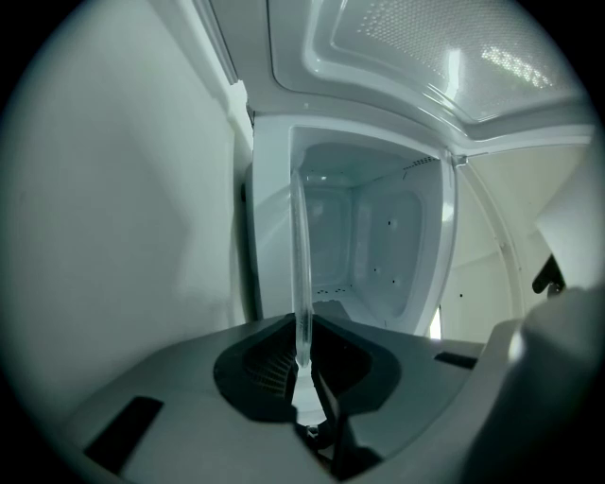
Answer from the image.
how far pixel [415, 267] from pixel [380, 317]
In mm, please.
Estimated: 134 mm.
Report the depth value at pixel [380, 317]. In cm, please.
Pixel [380, 317] sits about 25 cm away.
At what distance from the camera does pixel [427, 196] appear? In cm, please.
Estimated at 14 cm.
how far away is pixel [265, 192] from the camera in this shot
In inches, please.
Roughly 4 in from the viewpoint.
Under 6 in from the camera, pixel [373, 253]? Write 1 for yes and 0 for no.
0
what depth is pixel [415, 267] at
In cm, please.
About 18 cm from the camera.
